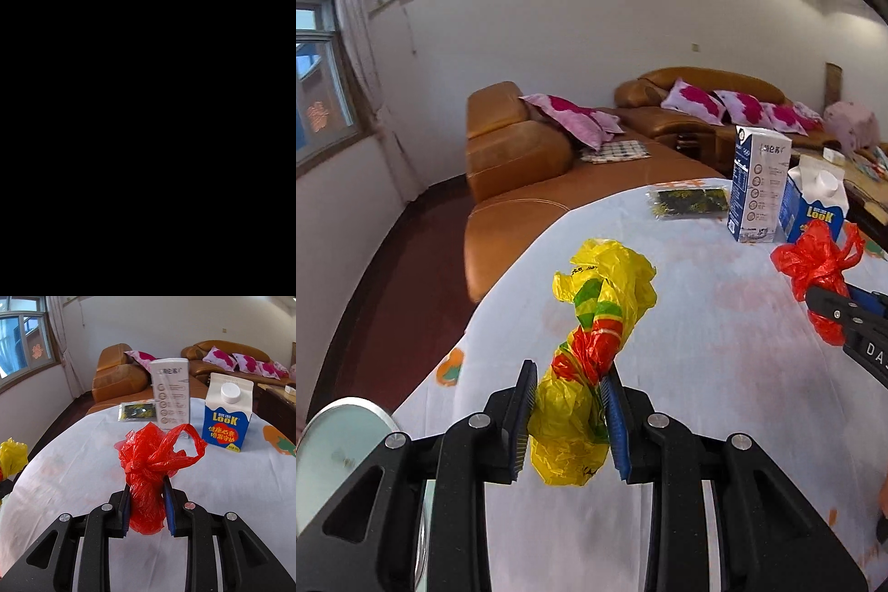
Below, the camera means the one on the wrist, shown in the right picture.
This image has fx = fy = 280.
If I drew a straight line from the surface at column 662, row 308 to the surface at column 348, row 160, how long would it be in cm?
208.0 cm
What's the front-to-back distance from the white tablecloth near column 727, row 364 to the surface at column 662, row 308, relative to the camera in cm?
4.3 cm
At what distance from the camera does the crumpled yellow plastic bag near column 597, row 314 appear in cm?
10.8 cm
